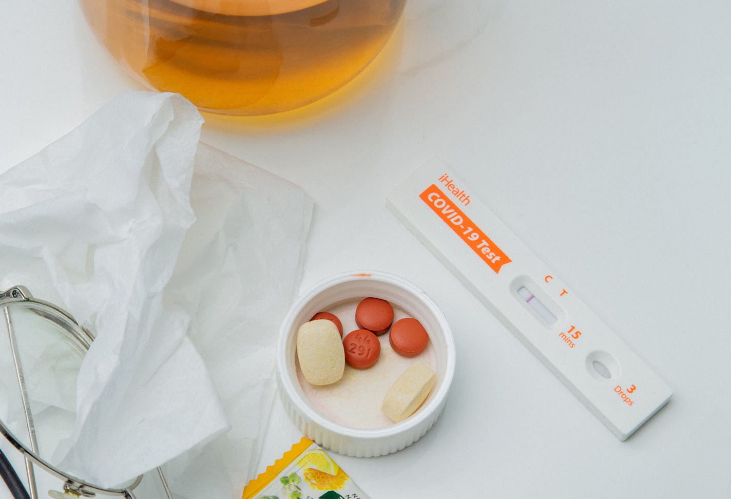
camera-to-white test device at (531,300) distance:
14.1 inches
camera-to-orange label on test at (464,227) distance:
14.2 inches
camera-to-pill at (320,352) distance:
13.1 inches
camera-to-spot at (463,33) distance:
15.4 inches
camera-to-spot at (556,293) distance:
14.0 inches
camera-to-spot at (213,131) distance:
14.7 inches
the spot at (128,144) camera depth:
13.1 inches
